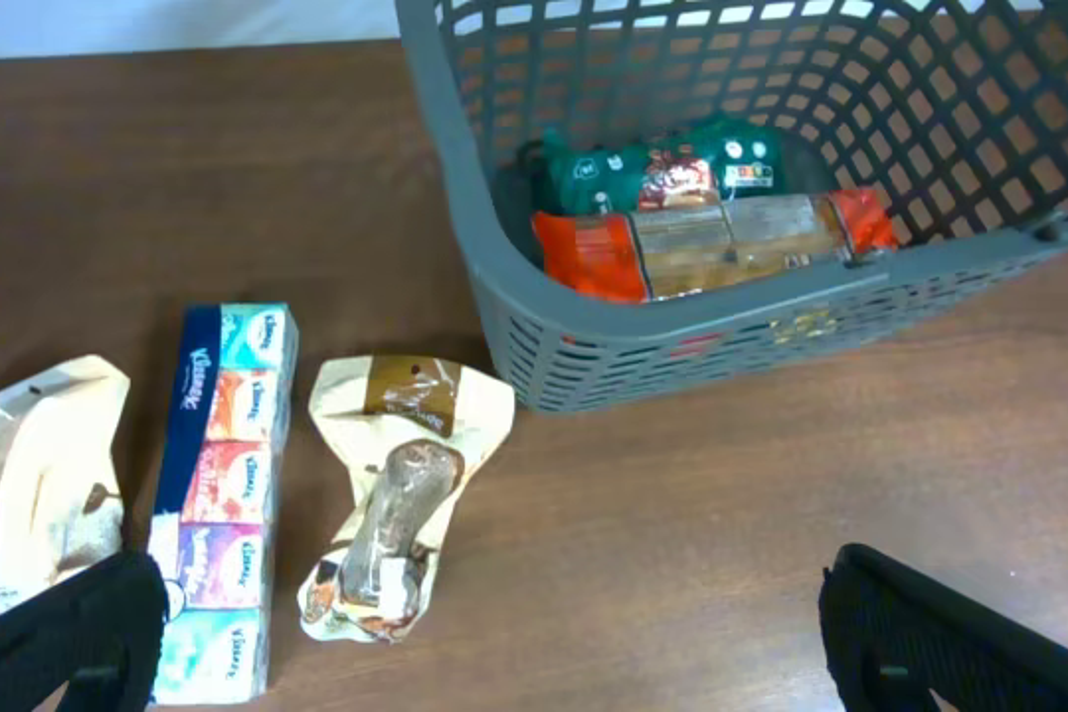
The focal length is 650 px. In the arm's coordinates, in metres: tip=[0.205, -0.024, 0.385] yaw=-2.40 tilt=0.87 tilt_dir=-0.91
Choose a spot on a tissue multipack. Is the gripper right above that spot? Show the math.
Tissue multipack: pixel (226, 495)
Where the gripper would land: (458, 624)
Error right in the picture ≈ -0.158 m
Error up in the picture ≈ 0.077 m
Picture right, in the arm's axes = (cos(yaw), sin(yaw)) = (cos(-2.40), sin(-2.40)) = (-0.737, -0.675)
Picture up, in the arm's axes = (-sin(yaw), cos(yaw)) = (0.675, -0.737)
Move = error right * picture right + error up * picture up = -0.158 * (-0.737, -0.675) + 0.077 * (0.675, -0.737) = (0.168, 0.050) m
Target = tip + move = (0.205, -0.024) + (0.168, 0.050) = (0.373, 0.026) m
Length of the move = sqrt(0.168^2 + 0.050^2) = 0.175 m
Lined up (within 0.02 m)? 0.175 >= 0.02, so no
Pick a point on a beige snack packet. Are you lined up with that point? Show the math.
Beige snack packet: pixel (394, 495)
Where the gripper would land: (458, 624)
Error right in the picture ≈ -0.049 m
Error up in the picture ≈ 0.083 m
Picture right, in the arm's axes = (cos(yaw), sin(yaw)) = (cos(-2.40), sin(-2.40)) = (-0.737, -0.675)
Picture up, in the arm's axes = (-sin(yaw), cos(yaw)) = (0.675, -0.737)
Move = error right * picture right + error up * picture up = -0.049 * (-0.737, -0.675) + 0.083 * (0.675, -0.737) = (0.092, -0.028) m
Target = tip + move = (0.205, -0.024) + (0.092, -0.028) = (0.297, -0.052) m
Length of the move = sqrt(0.092^2 + (-0.028)^2) = 0.096 m
Lined up (within 0.02 m)? 0.096 >= 0.02, so no
